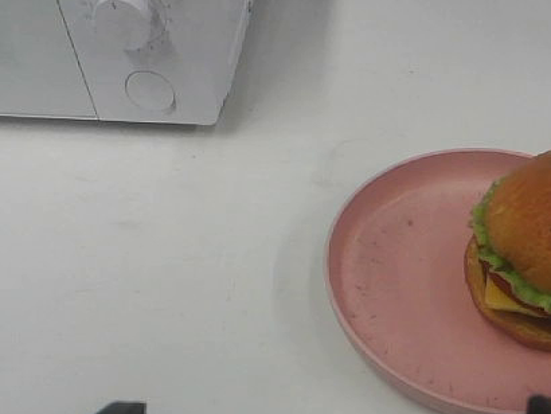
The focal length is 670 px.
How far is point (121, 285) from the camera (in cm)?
44.4
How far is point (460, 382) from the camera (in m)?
0.392
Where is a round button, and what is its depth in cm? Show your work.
Location: (149, 90)
Opposite edges: (125, 91), (174, 91)
Span in pixels = 174 - 125 = 49 px
True span ~ 3.6 cm
Depth = focal length * true span / span in pixels = 670 * 3.6 / 49 = 49.2 cm
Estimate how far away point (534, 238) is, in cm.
35.0
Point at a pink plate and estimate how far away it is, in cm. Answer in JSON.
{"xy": [406, 312], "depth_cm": 42.5}
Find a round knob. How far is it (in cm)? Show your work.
Location: (125, 11)
Opposite edges: (94, 17), (159, 17)
Span in pixels = 159 - 94 = 65 px
True span ~ 4.0 cm
Depth = focal length * true span / span in pixels = 670 * 4.0 / 65 = 41.2 cm
